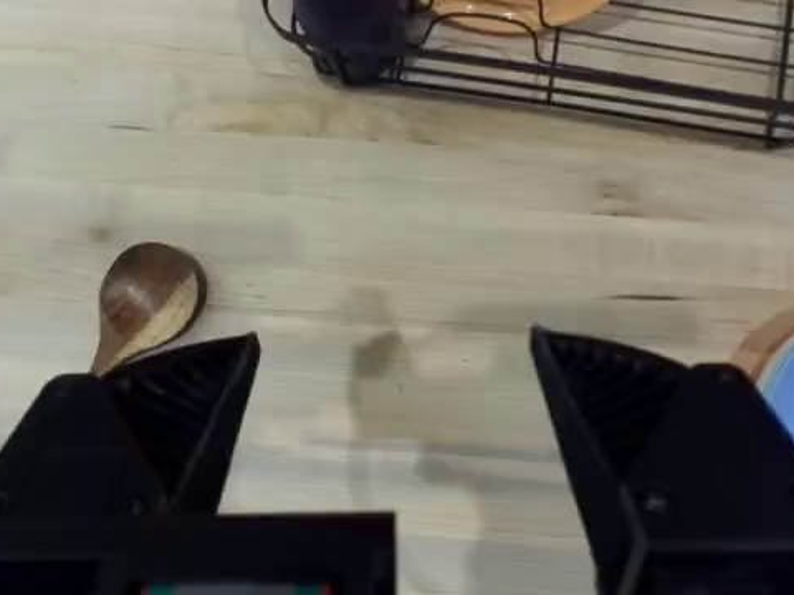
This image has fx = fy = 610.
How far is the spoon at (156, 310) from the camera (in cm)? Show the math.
Physical size ≈ 7.1 cm
Edges: (100, 305), (197, 315)
Apparent size = √((197 - 100)² + (315 - 305)²) = 98 px
Depth = focal length × physical size / apparent size = 610 × 7.1 / 98 = 44.2 cm
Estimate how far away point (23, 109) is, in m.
0.47
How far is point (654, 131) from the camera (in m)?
0.44
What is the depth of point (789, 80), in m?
0.44
